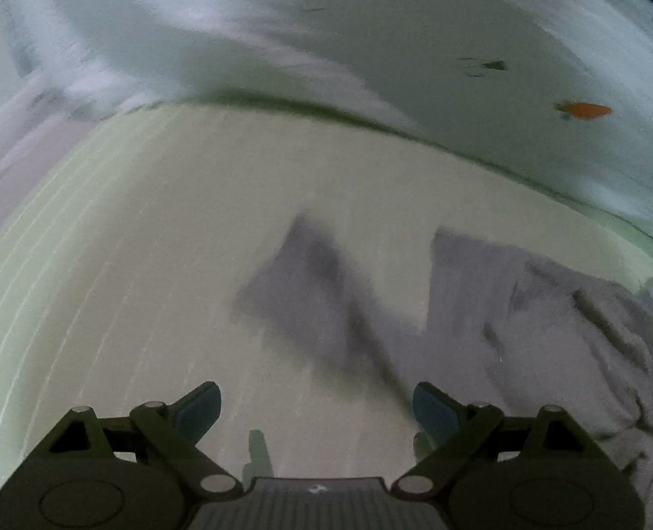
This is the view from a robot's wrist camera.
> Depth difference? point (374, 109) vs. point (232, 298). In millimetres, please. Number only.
96
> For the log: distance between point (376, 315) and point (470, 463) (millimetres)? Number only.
197
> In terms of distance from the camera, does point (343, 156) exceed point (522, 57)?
Yes
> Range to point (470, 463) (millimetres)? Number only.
61
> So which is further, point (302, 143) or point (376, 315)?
point (302, 143)
